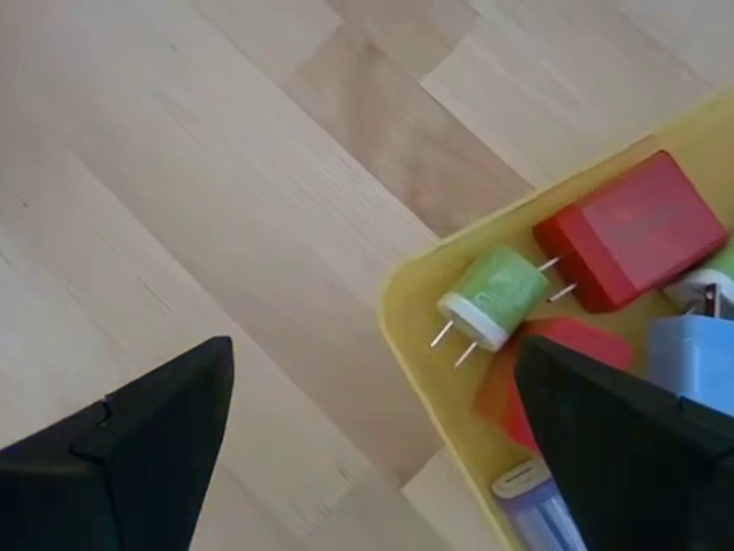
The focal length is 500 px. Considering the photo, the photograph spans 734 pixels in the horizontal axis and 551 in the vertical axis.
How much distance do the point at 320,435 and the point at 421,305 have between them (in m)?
0.07

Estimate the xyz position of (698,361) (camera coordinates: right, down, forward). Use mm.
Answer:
(109, 29, 170)

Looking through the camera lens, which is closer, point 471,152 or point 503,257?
point 503,257

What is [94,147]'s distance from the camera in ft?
0.76

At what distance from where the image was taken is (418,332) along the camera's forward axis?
0.734ft

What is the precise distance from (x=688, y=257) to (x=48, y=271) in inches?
10.91

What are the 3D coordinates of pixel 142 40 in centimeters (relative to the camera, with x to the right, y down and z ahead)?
(-11.1, -11.7, 23.9)

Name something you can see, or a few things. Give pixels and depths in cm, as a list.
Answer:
- red block (630, 230): 20.1 cm
- yellow tray (421, 331): 22.4 cm
- pale blue block (733, 368): 17.0 cm

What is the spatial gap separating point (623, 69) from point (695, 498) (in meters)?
0.23

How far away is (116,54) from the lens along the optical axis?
238 millimetres

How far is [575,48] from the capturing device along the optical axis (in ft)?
0.79

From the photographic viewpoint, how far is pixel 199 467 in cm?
8.5

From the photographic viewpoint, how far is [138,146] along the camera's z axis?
23.3cm

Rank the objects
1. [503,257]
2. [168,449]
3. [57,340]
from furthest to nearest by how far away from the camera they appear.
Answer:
[57,340]
[503,257]
[168,449]

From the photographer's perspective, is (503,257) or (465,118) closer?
(503,257)

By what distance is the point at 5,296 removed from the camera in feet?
0.73

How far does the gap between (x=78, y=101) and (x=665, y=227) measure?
0.27 meters

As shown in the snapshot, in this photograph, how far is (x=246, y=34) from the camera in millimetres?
241
